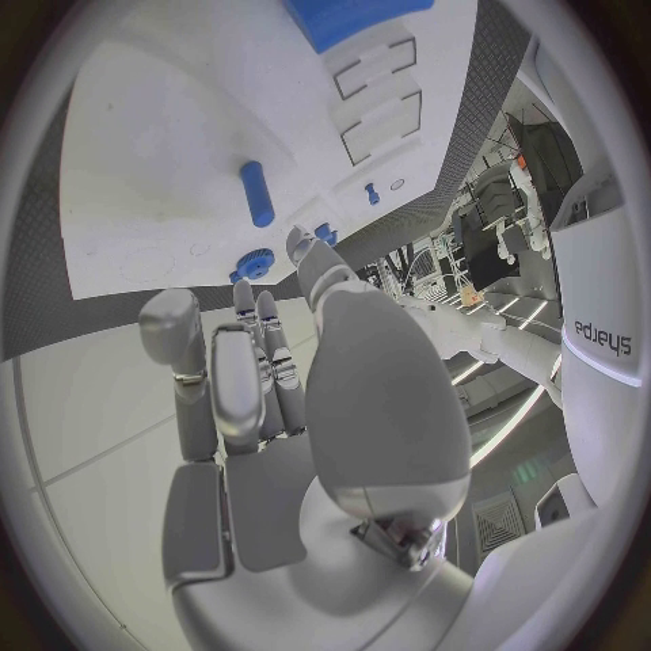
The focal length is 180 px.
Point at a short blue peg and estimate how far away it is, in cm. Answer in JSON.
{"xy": [254, 193], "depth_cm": 10.9}
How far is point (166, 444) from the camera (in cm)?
70.3
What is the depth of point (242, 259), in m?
0.25
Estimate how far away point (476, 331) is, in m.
0.36
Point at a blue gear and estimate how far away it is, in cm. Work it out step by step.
Pixel: (254, 262)
Opposite edges: (234, 270), (274, 260)
Apparent span = sqrt((274 - 234)**2 + (270 - 260)**2) = 41 px
True span ~ 6.2 cm
Depth = focal length * true span / apparent span = 180 * 6.2 / 41 = 27.2 cm
